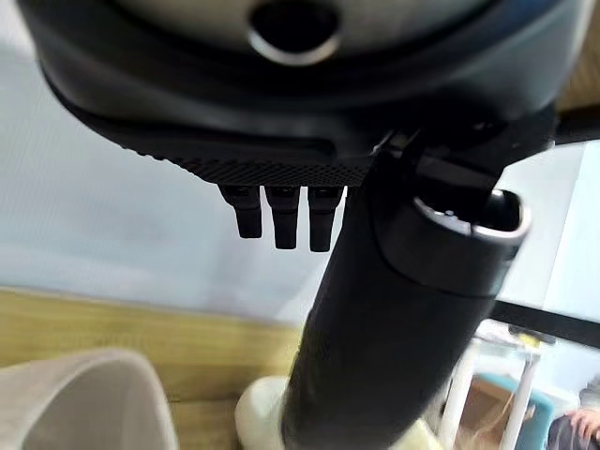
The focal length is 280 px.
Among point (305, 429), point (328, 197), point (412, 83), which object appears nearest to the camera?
point (412, 83)

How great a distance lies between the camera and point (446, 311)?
0.204 feet

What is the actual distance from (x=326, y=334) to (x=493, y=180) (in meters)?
0.053

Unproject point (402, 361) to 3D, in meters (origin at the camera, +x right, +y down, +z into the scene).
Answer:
(0.022, 0.030, 0.070)

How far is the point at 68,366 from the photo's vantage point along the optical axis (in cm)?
11.9

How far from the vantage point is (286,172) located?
0.082 m

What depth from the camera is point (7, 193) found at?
21.5 centimetres

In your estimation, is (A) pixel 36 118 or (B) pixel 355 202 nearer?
(B) pixel 355 202

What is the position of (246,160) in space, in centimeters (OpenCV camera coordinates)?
(-1.7, -2.0, 7.3)

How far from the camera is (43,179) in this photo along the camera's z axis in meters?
0.226

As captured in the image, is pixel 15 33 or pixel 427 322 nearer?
pixel 427 322

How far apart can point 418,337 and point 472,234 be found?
0.089 feet

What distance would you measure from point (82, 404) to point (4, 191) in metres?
0.191

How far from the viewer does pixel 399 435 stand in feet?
0.284

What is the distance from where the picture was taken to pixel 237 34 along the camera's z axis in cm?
4.3

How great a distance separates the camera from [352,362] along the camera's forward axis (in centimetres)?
7.4

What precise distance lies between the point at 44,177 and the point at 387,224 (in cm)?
28.9

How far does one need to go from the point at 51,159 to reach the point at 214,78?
0.268 m

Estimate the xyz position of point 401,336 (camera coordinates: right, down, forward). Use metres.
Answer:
(0.020, 0.023, 0.067)

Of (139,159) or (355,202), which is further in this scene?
(139,159)

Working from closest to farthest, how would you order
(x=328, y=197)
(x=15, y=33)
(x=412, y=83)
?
(x=412, y=83)
(x=328, y=197)
(x=15, y=33)

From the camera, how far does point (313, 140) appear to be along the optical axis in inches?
2.41

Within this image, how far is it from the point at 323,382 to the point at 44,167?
0.917ft
